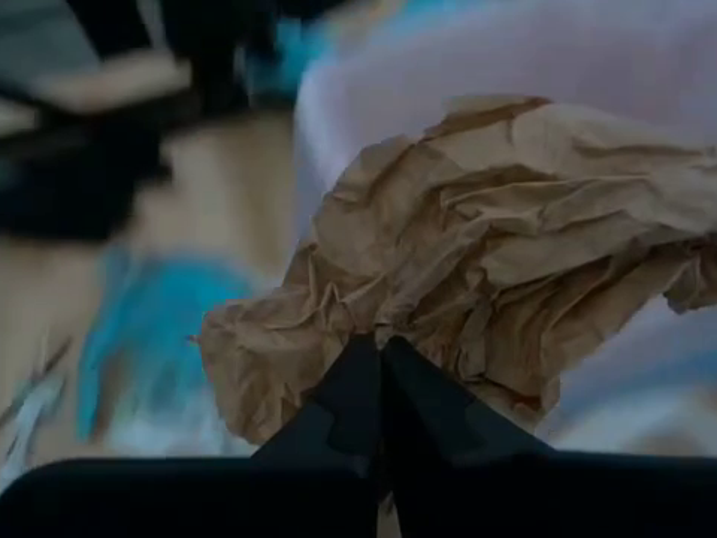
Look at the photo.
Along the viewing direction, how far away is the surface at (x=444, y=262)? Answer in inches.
Close to 4.3 in.
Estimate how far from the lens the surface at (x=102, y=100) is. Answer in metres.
About 0.652 m.
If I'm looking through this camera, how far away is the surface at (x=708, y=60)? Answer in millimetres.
265 mm or so.
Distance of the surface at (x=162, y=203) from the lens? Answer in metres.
Depth: 0.568 m.
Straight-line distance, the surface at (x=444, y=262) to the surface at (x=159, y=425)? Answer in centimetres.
About 40.6 cm apart.
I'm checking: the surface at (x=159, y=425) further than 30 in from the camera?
no
